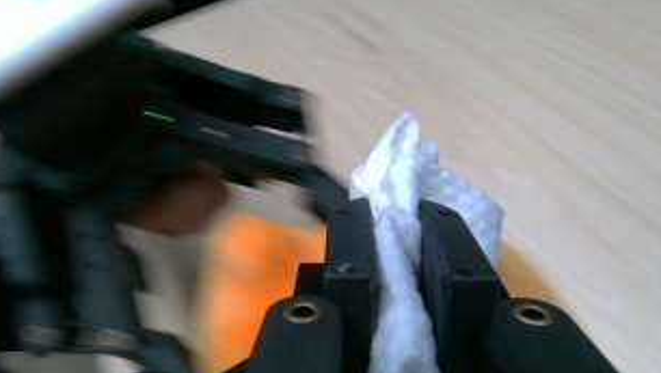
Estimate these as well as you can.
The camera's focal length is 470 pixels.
1. I'd like the distance from the camera to pixel [232, 123]. Tell me briefly.
164 millimeters or so.
2. I'd like the distance from the camera to the crumpled white wipe at [413, 225]. Tell me briefly.
95 millimeters or so.
3. I'd like the distance from the camera to pixel [316, 37]. Tell me briefly.
437 millimeters or so.
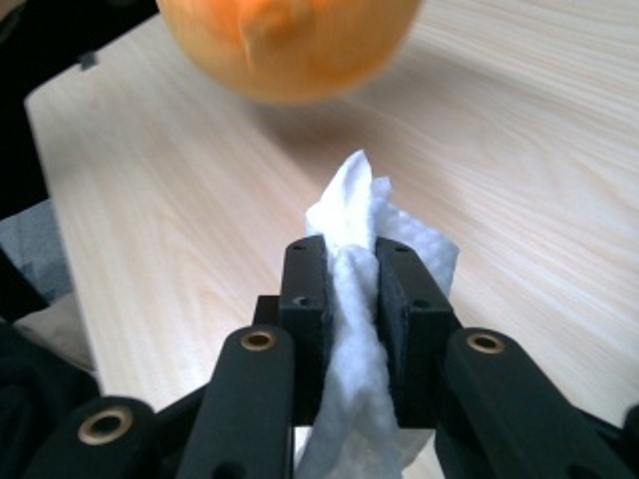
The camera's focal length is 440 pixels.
4. I'd like the distance from the camera to the thin white wipe at [360, 224]. Tell me briefly.
110 millimeters or so.
5. I'd like the distance from the camera to pixel [536, 174]. Tell me briefly.
219 millimeters or so.
6. I'd like the distance from the camera to pixel [36, 276]. Tell me briefly.
1405 millimeters or so.
